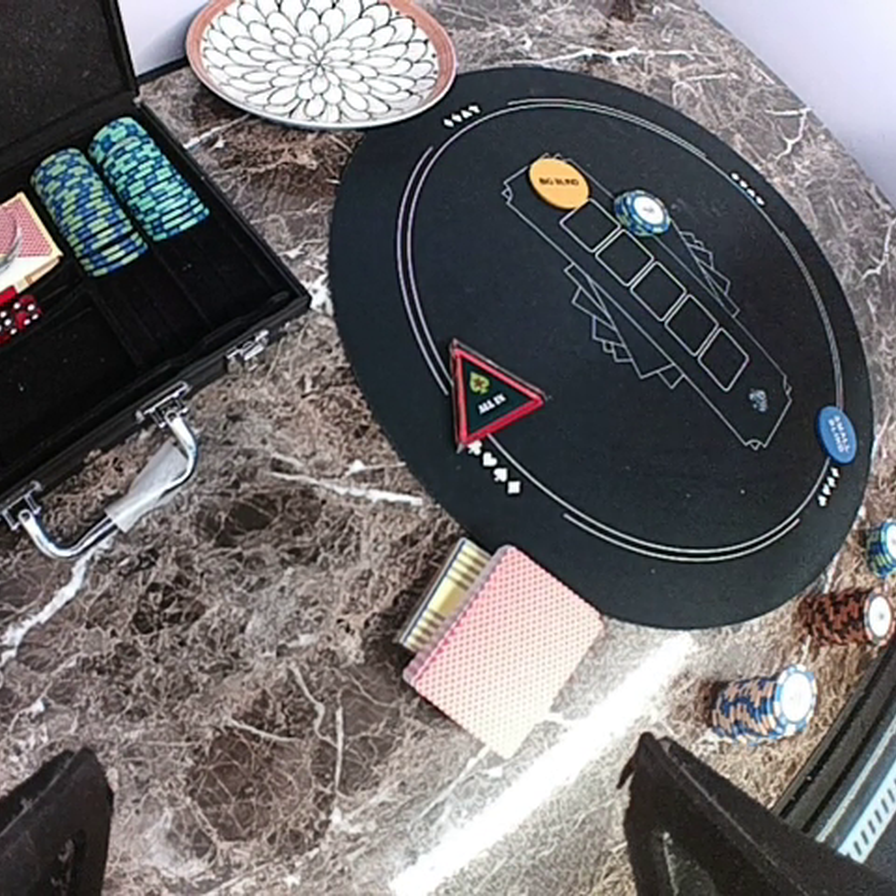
how far is the red triangle marker away from the gripper tips
A rough figure will do. 308 mm
I need to center on the red-backed cards. Shift left or right? Right
Along the direction of approach, how far does the red-backed cards lie ahead of the tips? A rough figure will do. 175 mm
